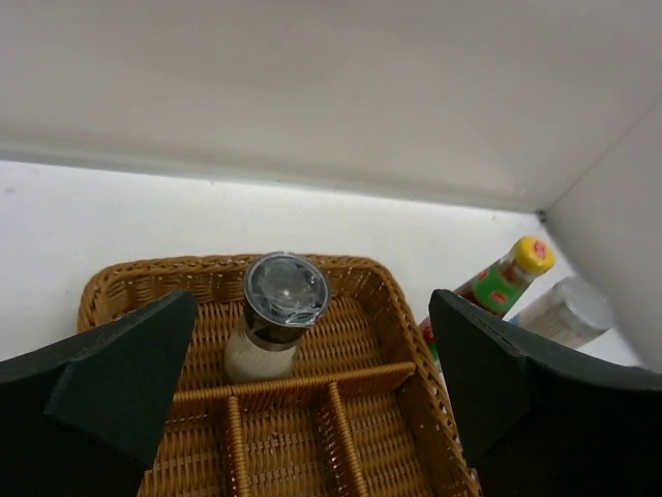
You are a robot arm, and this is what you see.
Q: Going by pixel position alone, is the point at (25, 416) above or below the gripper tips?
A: below
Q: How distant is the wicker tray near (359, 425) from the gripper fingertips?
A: 0.27 metres
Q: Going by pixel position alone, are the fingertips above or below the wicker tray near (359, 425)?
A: above
